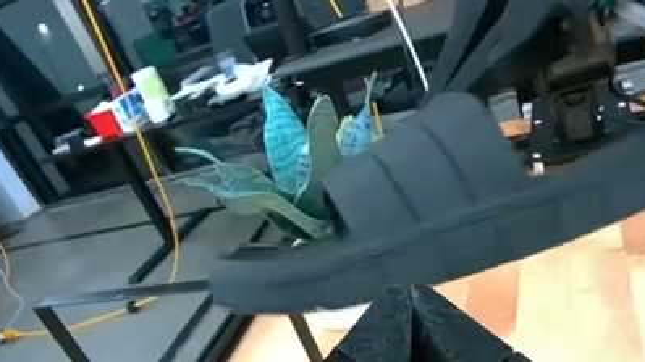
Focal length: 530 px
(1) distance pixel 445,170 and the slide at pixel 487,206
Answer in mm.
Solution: The distance is about 22 mm.
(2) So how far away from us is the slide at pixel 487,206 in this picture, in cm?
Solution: 20.0 cm.
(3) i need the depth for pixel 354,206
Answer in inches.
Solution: 8.2 in or so.
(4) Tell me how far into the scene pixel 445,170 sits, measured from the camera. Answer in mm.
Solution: Maybe 207 mm.
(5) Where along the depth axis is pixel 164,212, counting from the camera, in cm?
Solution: I'd say 374.8 cm.
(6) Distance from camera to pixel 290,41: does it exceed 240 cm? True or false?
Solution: False.
